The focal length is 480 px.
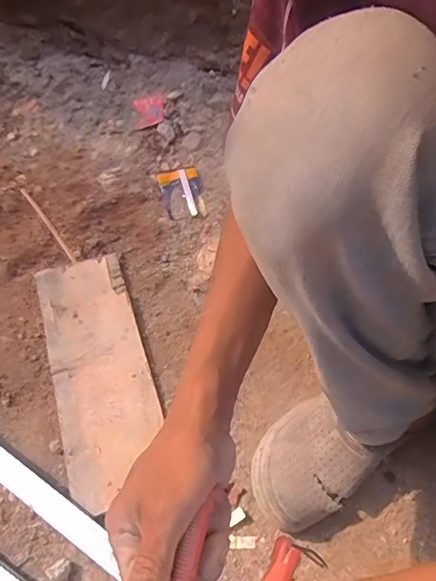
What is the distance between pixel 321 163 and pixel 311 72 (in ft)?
0.13

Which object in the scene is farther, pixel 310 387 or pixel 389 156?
pixel 310 387

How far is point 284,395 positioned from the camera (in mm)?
587

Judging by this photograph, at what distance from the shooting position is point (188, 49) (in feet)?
2.94

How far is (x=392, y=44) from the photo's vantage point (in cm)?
19.0

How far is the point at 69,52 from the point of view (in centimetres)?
98.4

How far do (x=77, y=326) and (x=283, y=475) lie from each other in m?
0.33

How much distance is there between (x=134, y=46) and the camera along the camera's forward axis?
917mm

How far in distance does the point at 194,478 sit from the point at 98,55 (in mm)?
924

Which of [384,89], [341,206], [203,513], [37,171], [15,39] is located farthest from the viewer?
[15,39]

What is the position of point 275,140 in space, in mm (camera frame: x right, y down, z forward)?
(26, -67, 213)

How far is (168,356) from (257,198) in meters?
0.42

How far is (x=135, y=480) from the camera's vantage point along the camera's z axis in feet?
0.92

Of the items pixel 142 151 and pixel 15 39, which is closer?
pixel 142 151

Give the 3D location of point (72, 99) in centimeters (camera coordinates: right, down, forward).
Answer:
(-27.9, -36.8, 92.2)

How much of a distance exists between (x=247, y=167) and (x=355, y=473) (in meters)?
0.37

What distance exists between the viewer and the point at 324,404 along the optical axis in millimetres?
534

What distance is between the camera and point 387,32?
0.632 feet

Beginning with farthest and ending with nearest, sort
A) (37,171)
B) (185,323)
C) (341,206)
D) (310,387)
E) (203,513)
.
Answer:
(37,171) > (185,323) > (310,387) > (203,513) > (341,206)

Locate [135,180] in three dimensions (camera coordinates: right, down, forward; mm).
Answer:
(-140, -188, 817)

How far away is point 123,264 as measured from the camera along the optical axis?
2.361ft

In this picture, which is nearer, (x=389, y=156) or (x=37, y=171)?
(x=389, y=156)

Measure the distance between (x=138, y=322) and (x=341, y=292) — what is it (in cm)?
43.0
